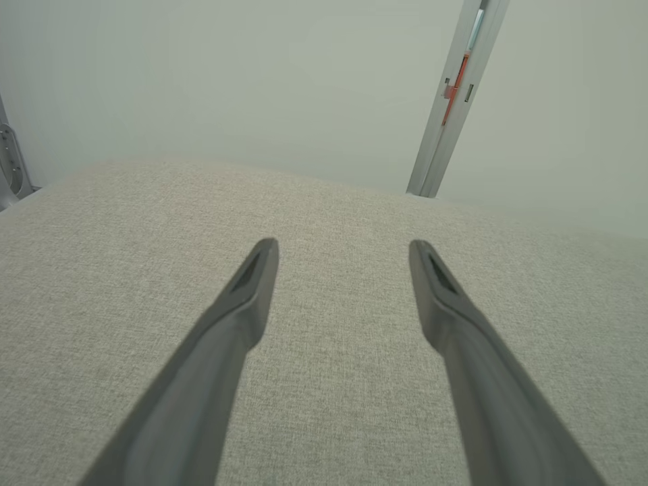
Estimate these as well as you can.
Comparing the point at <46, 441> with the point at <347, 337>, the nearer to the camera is the point at <46, 441>.
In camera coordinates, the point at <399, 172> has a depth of 76.6 centimeters.
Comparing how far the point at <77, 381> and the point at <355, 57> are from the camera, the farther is the point at <355, 57>.
